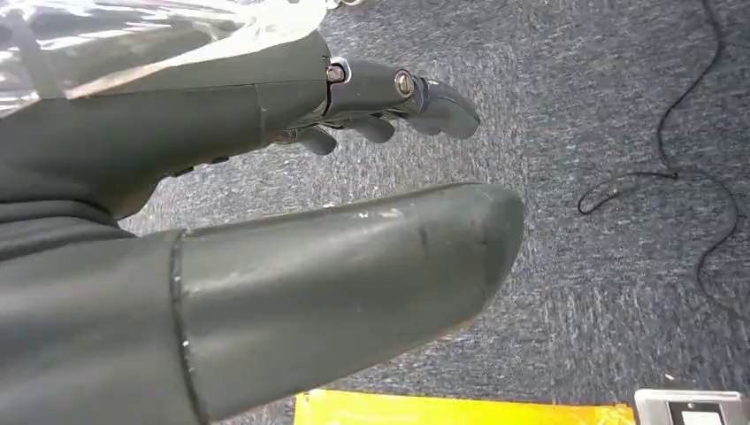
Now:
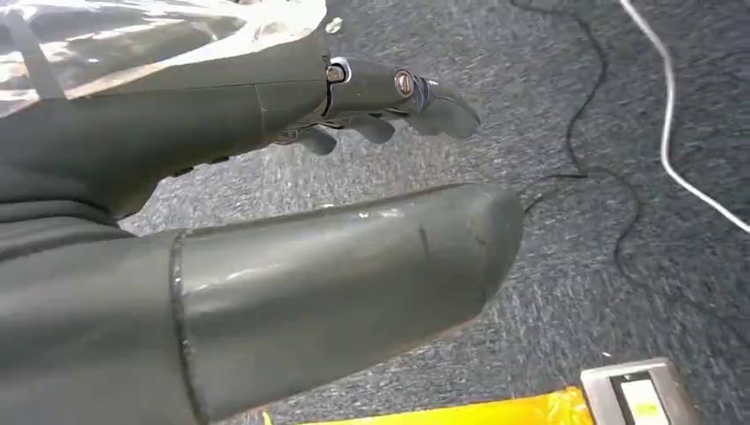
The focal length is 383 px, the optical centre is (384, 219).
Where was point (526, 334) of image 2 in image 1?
[578, 339]
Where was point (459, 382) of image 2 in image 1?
[497, 377]
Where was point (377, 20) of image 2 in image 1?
out of view
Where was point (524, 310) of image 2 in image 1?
[579, 314]
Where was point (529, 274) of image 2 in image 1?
[590, 276]
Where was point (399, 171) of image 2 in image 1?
[458, 146]
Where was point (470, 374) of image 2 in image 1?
[509, 371]
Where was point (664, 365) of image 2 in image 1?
[738, 400]
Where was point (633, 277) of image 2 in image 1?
[716, 298]
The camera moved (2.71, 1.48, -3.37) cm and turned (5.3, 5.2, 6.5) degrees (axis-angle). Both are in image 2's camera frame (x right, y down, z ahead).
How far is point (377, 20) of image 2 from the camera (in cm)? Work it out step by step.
Same point in image 1: out of view, so can't triangulate
Depth ≈ 83.1 cm
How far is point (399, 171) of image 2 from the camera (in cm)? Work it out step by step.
Same point in image 1: (458, 146)
Lens distortion: small
Corrected for the turn = (458, 146) rotated by (-5.3, -5.2, -6.5) degrees = (415, 177)
Parallax in x = 415 - 399 = 16 px
Pixels from centre = 415 - 384 = 31 px
Depth = (focal length × move right - pixels from centre × move ahead) / parallax = (383 × 2.71 - 31 × (-3.37)) / 16 = (1037.93 - (-104.47)) / 16 = 1142.4 / 16 = 71.4 cm
